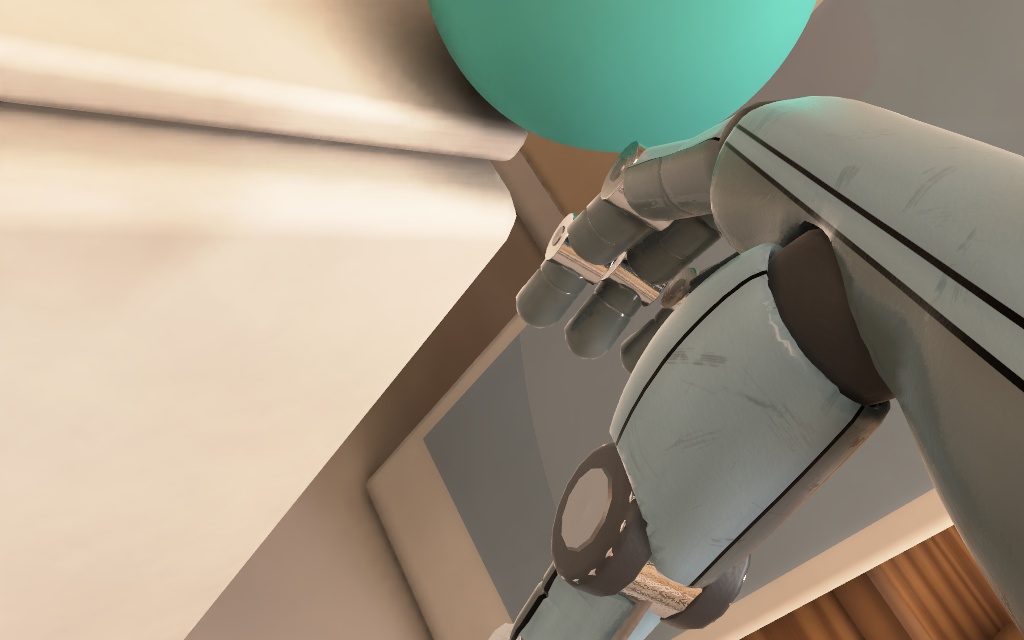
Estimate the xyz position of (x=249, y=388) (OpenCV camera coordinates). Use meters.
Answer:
(-0.135, 0.035, 0.416)

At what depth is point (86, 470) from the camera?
40.6 cm

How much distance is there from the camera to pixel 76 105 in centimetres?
27.5

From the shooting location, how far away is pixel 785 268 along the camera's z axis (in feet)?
0.35

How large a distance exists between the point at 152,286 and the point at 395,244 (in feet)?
0.35

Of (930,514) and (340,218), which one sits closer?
(340,218)

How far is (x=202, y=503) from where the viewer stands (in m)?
0.51

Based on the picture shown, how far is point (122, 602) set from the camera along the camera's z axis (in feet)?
1.91

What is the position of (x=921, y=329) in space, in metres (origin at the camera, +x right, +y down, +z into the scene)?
(0.040, 0.001, 0.079)

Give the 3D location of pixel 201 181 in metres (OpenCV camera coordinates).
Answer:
(-0.114, -0.051, 0.298)

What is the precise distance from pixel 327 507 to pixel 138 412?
0.79 m

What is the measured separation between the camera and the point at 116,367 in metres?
0.35

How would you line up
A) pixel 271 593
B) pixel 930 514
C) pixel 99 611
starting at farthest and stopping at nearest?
1. pixel 271 593
2. pixel 930 514
3. pixel 99 611

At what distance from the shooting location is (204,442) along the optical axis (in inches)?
17.37

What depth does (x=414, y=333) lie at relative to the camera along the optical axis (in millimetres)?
454

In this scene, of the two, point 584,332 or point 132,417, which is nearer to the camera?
point 584,332

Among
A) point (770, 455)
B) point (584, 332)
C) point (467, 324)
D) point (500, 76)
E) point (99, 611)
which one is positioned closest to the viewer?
point (770, 455)

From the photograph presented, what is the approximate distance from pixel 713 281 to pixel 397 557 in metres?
1.10

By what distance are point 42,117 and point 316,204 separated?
0.10m

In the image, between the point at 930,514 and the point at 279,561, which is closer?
the point at 930,514

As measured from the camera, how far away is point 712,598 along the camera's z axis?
0.395 feet

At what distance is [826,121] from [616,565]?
0.236 feet

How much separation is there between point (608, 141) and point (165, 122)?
177 mm
